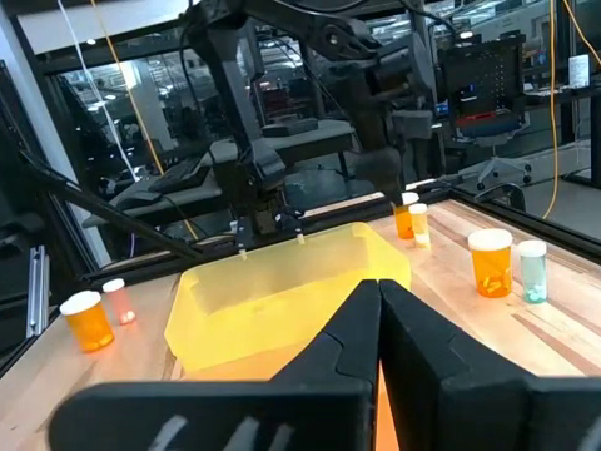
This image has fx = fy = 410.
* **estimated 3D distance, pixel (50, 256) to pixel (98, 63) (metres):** 3.0
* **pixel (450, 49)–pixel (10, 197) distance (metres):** 2.0
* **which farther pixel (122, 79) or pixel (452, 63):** pixel (122, 79)
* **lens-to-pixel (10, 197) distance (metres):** 0.7
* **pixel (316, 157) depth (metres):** 1.1
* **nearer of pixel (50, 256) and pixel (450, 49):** pixel (50, 256)
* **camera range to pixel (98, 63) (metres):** 3.2
